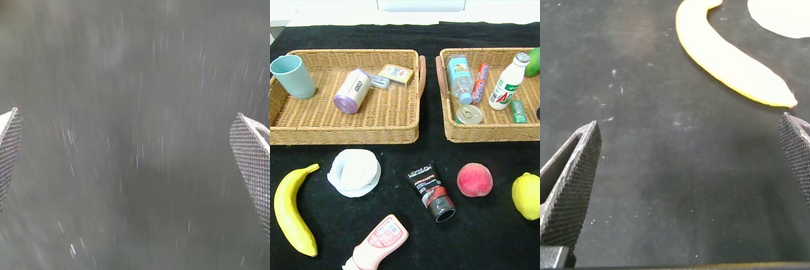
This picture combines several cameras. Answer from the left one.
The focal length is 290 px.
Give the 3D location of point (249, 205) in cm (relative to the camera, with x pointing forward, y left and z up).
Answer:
(20.6, -7.8, -4.9)

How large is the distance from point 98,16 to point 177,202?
17.5cm

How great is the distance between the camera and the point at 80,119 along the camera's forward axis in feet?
0.718

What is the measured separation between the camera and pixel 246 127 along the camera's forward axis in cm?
12.2

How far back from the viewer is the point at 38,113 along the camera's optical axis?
217 millimetres

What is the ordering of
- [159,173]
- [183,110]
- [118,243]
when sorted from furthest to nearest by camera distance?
[183,110], [159,173], [118,243]

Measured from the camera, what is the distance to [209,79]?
243 millimetres

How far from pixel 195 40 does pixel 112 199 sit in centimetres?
15.5

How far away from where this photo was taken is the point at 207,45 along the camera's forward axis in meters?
0.255

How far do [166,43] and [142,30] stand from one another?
0.024 m

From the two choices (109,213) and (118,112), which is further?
(118,112)

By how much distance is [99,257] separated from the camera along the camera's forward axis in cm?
18.3

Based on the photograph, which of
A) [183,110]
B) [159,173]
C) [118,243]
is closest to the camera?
[118,243]

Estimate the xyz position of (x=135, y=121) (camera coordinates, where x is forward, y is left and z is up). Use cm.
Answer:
(22.2, 0.0, 1.0)

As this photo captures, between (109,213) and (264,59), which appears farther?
(264,59)

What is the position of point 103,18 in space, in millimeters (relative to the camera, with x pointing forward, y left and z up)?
(257, 28, 105)

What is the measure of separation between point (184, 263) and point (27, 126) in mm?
146

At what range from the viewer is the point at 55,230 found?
18.7cm

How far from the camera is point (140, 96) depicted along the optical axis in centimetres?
23.1

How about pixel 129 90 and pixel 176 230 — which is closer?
pixel 176 230

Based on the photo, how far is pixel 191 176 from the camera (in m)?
0.210

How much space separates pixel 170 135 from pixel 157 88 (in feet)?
0.135
